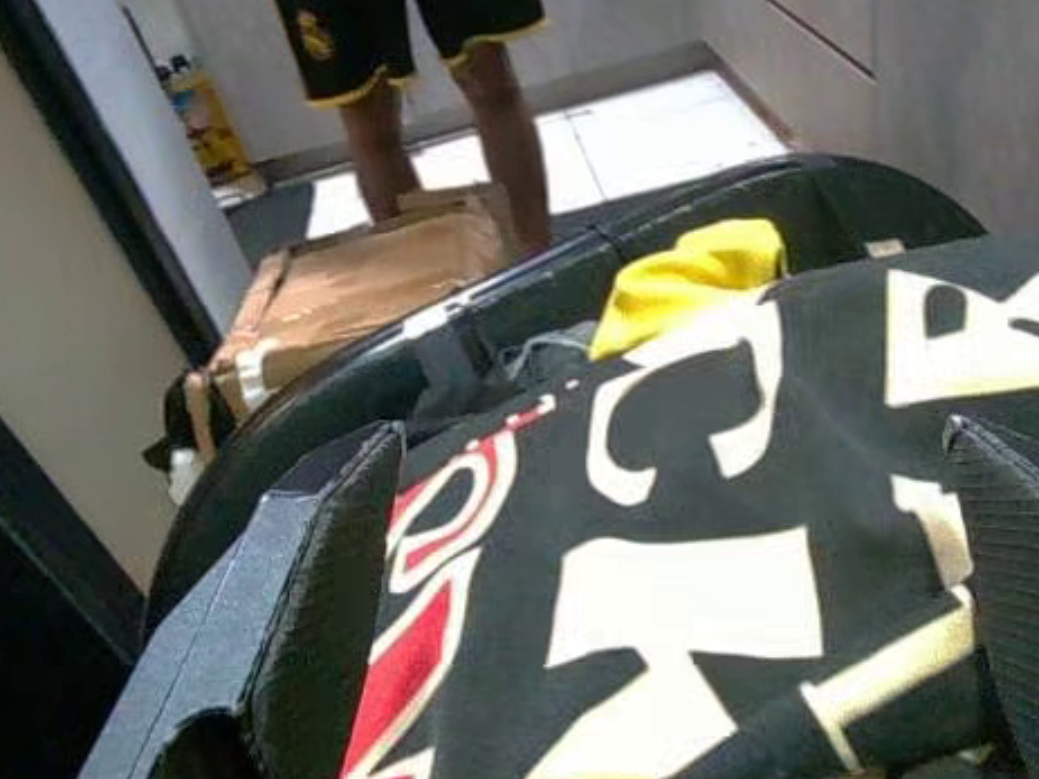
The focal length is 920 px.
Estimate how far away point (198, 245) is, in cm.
109.6
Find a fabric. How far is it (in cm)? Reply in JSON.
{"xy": [721, 261], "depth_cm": 31.6}
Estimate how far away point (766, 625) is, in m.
0.127
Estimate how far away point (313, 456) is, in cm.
10.0
